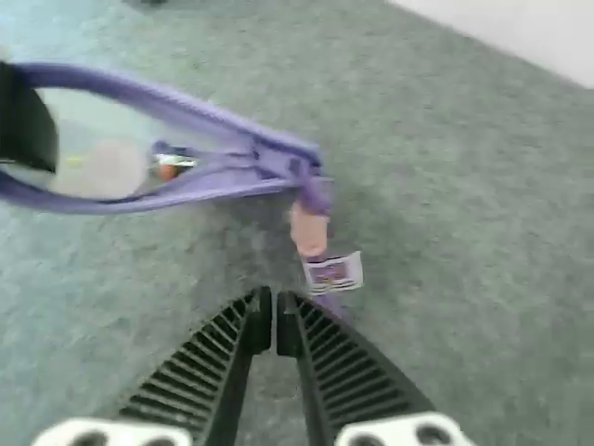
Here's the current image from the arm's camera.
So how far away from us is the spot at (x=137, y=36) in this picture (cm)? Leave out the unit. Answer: 39.4
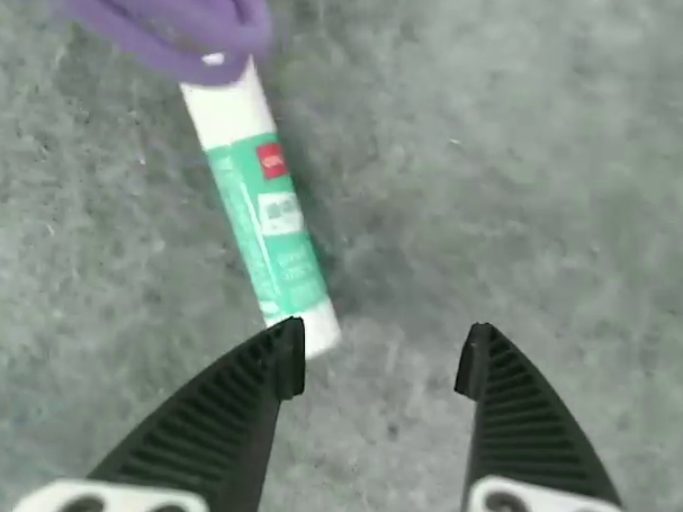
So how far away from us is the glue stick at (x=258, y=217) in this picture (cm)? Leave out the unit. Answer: 12.9
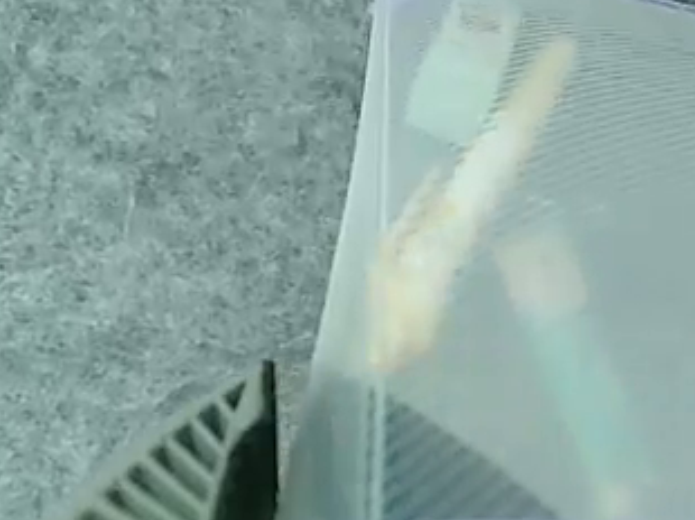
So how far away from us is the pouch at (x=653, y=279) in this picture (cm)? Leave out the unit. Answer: 23.8
